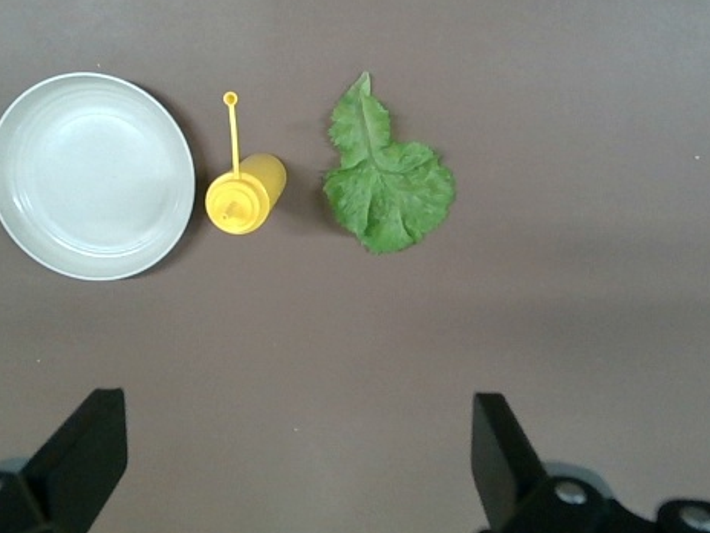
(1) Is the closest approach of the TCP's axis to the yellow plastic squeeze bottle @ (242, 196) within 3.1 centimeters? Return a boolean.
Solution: False
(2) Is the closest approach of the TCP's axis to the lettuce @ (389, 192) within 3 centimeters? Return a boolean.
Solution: False
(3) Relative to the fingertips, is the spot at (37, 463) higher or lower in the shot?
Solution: Lower.
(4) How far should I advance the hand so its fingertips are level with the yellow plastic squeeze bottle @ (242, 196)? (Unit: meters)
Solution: 0.267 meters.
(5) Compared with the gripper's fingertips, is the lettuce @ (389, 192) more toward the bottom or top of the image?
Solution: Top.
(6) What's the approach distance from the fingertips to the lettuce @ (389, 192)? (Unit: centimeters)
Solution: 40.6 centimeters.
